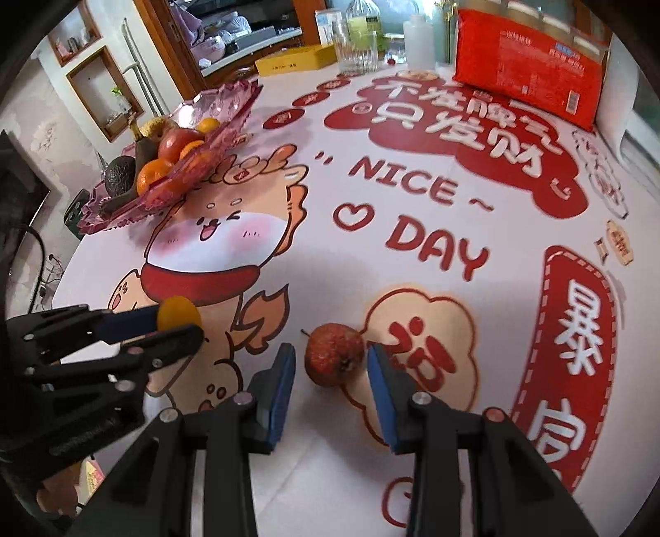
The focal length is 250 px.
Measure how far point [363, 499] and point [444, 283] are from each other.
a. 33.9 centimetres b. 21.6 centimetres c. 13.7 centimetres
c. 13.7 centimetres
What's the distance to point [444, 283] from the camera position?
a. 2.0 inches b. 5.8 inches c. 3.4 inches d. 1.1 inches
b. 5.8 inches
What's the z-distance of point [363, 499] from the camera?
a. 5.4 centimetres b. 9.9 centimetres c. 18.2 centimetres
b. 9.9 centimetres
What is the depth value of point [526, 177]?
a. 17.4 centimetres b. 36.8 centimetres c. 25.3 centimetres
a. 17.4 centimetres
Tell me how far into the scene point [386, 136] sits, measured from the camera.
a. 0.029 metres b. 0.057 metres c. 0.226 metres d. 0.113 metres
c. 0.226 metres
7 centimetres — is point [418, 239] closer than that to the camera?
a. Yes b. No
b. No
